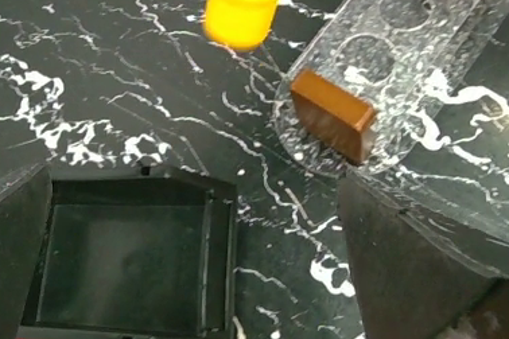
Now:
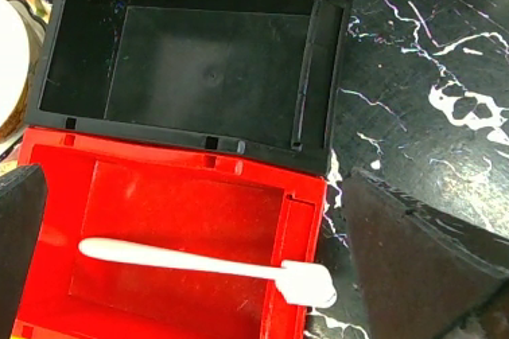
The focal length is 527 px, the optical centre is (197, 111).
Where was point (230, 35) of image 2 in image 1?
[145, 227]
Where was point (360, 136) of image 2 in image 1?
[259, 310]
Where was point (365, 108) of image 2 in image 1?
[261, 284]
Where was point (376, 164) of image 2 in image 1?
[275, 335]
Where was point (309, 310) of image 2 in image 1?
out of view
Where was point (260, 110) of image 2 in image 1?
[175, 294]
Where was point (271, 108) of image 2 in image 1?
[183, 291]
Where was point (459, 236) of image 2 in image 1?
on the gripper
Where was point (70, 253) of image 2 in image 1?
out of view
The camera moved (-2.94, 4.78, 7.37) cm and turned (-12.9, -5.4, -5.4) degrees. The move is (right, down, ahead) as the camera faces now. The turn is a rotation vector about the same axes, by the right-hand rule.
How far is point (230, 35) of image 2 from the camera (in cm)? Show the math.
Same point in image 1: (145, 227)
Lens distortion: small
With the camera's turn undone = (145, 227) rotated by (12.9, 5.4, 5.4) degrees = (191, 103)
Shift in y = 103 - 35 = 68 px
Pixels from centre = 103 - 111 = -8 px
Depth = (focal length * move down - pixels from centre * move ahead) / shift = (527 * 4.78 - (-8) * 7.37) / 68 = (2519.06 - (-58.96)) / 68 = 2578.02 / 68 = 37.9 cm
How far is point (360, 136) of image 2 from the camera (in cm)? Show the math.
Same point in image 1: (259, 310)
Lens distortion: small
With the camera's turn undone = (259, 310) rotated by (12.9, 5.4, 5.4) degrees = (292, 192)
Shift in x = 292 - 360 = -68 px
Pixels from centre = 292 - 197 = 95 px
Depth = (focal length * move right - pixels from centre * move ahead) / shift = (527 * (-2.94) - 95 * 7.37) / (-68) = (-1549.38 - 700.15) / (-68) = -2249.53 / (-68) = 33.1 cm
